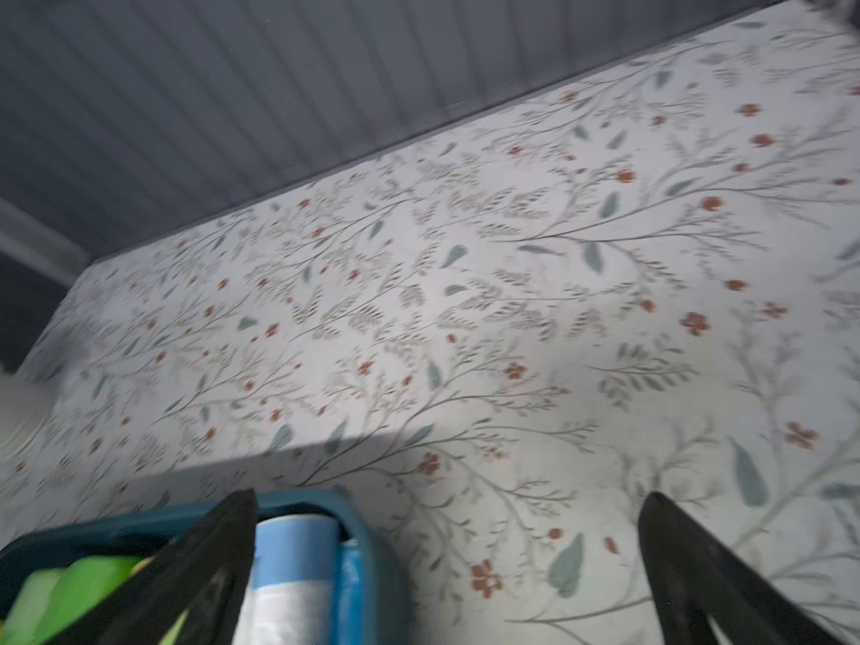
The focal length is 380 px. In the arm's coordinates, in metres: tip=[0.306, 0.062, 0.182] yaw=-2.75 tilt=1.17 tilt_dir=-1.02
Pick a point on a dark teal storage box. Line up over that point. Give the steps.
Dark teal storage box: at (130, 534)
Spot straight below the gripper: (557, 579)
Gap right in the picture ≈ -0.287 m
Gap up in the picture ≈ 0.025 m
Picture right, in the arm's axes = (cos(yaw), sin(yaw)) = (cos(-2.75), sin(-2.75)) = (-0.924, -0.382)
Picture up, in the arm's axes = (-sin(yaw), cos(yaw)) = (0.382, -0.924)
Move = gap right × picture right + gap up × picture up = -0.287 × (-0.924, -0.382) + 0.025 × (0.382, -0.924) = (0.275, 0.087) m
New position = tip + move = (0.306, 0.062) + (0.275, 0.087) = (0.581, 0.149) m
Length of the move = √(0.275² + 0.087²) = 0.288 m
Lined up to begin with (within 0.02 m)? 0.288 ≥ 0.02, so no
